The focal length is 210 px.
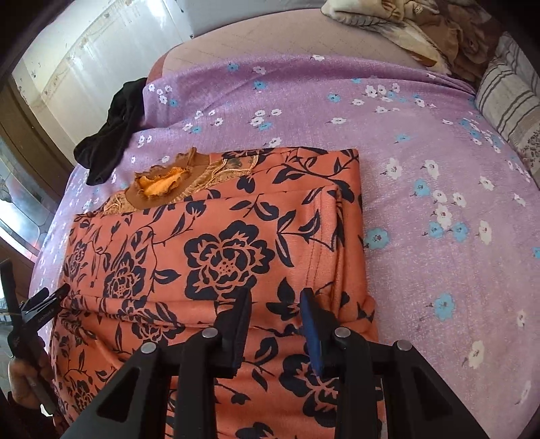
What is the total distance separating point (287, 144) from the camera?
24.8 centimetres

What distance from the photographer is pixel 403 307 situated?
0.416 ft

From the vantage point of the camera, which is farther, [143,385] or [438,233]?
[438,233]

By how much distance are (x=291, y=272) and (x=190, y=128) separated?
34.4cm

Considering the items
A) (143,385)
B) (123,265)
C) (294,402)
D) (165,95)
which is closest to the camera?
(143,385)

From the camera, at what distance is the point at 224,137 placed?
0.294 metres

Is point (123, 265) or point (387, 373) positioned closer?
point (387, 373)

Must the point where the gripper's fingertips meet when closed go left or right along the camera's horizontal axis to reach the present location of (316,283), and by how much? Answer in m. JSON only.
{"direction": "right", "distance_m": 0.028}

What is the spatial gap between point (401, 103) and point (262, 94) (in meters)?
0.254

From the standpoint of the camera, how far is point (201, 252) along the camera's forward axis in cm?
16.7

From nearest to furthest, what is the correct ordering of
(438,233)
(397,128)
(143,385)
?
1. (143,385)
2. (438,233)
3. (397,128)

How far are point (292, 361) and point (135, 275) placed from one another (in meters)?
0.169

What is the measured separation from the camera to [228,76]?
0.323 metres

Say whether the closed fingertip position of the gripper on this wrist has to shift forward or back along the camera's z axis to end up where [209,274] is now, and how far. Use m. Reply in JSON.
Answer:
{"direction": "forward", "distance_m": 0.028}

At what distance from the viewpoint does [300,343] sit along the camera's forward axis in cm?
12.9

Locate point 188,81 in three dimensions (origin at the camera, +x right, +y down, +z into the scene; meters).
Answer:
(-0.183, -0.336, 0.324)

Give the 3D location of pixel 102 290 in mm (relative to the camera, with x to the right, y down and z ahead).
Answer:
(-193, 61, 169)

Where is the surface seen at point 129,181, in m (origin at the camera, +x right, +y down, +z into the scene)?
(-0.276, -0.106, 0.315)

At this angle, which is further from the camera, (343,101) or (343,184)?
(343,101)

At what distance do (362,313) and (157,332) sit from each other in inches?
6.79

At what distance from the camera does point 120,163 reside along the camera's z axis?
37.3cm

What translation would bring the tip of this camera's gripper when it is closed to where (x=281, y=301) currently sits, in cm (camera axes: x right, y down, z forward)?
(0.4, 0.8, 1.0)

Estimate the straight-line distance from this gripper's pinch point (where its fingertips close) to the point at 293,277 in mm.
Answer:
23

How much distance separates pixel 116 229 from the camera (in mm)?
220

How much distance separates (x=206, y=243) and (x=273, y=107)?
0.891ft

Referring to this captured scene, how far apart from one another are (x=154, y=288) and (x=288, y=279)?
11.9 centimetres

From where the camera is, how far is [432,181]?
16.7cm
